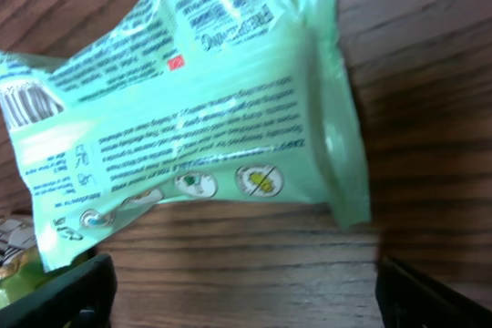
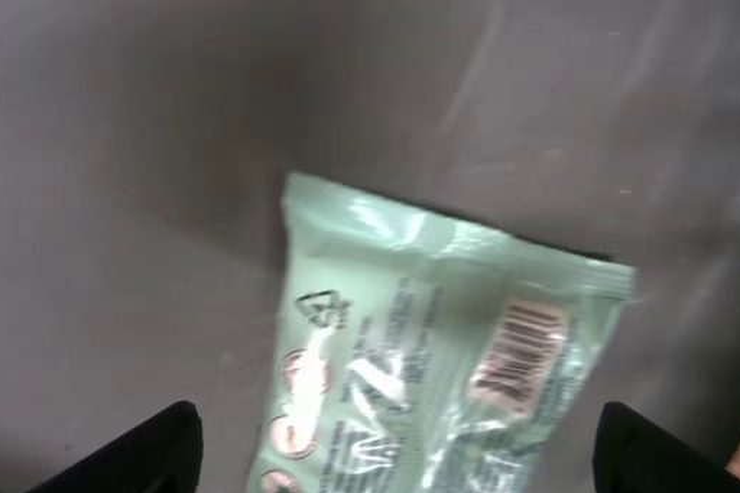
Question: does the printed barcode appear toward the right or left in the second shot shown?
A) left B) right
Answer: B

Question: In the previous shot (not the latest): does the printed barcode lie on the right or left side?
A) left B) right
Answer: A

